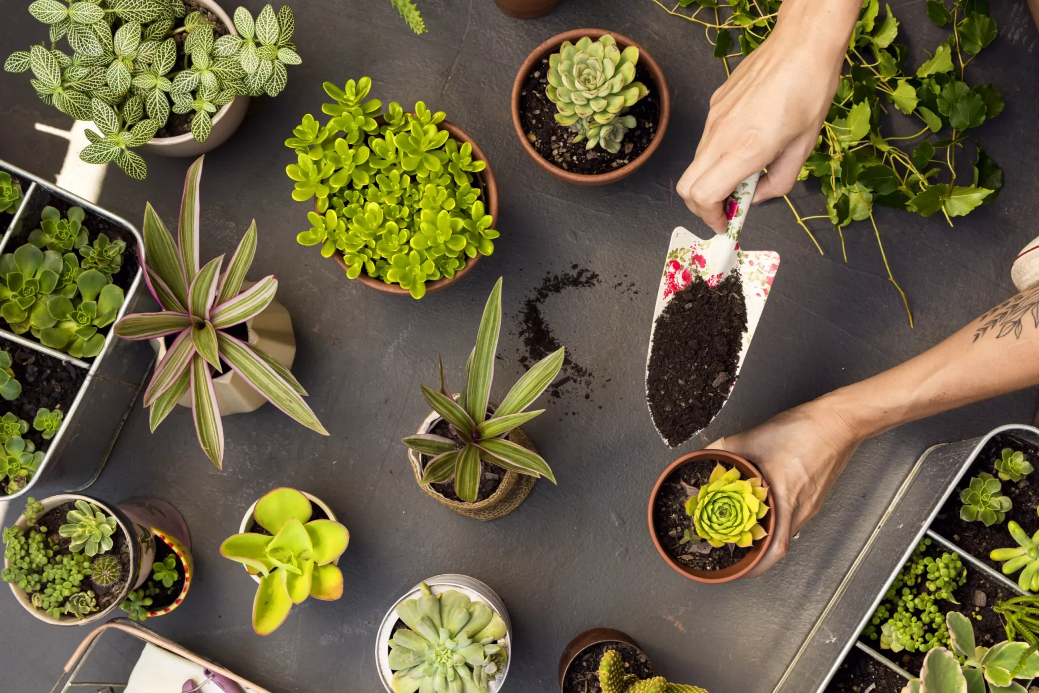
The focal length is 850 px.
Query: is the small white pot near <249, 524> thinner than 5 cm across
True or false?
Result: False.
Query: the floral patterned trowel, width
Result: 8.3 cm
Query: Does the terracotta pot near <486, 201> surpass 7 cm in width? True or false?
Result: True.
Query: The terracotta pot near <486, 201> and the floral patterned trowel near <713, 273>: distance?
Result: About 18.3 cm apart.
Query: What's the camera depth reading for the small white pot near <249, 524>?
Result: 62.9 cm or so.
